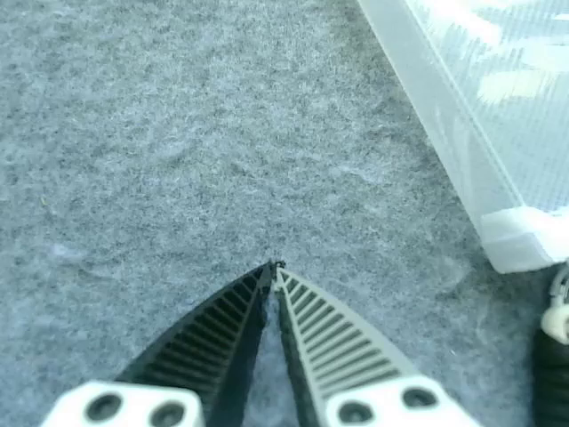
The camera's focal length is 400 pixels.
Give me the range from the camera to the point at 50,375.
(a) 5.4 inches
(b) 10.6 inches
Answer: a
Need depth of the point at 378,260 from the camera.
(a) 3.6 inches
(b) 8.2 inches
(c) 5.4 inches
Answer: c
Please report the distance between the lens and the point at 422,55.
(a) 27.1 inches
(b) 12.4 inches
(c) 2.6 inches
(d) 5.7 inches
Answer: d
What's the depth to the point at 468,247?
(a) 0.7 inches
(b) 2.7 inches
(c) 5.4 inches
(d) 1.4 inches
Answer: c
From where this photo was taken, how far away is the point at 312,117?
(a) 56.6 inches
(b) 26.5 inches
(c) 12.4 inches
(d) 5.8 inches
Answer: d
Would you say the point at 132,257 lies more than 3 inches from where the camera is?
(a) No
(b) Yes
Answer: b
